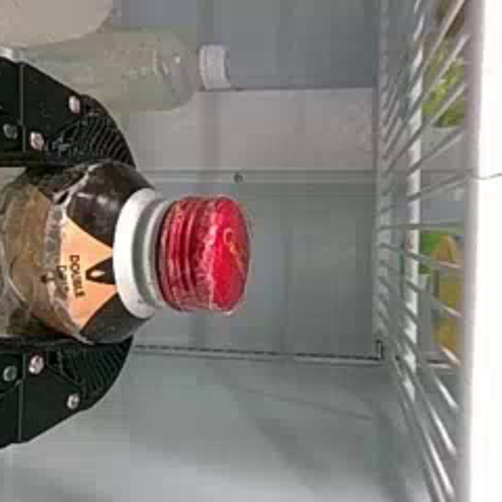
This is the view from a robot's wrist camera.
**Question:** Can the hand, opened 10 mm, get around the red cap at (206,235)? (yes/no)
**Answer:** No

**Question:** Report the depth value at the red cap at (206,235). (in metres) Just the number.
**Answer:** 0.147

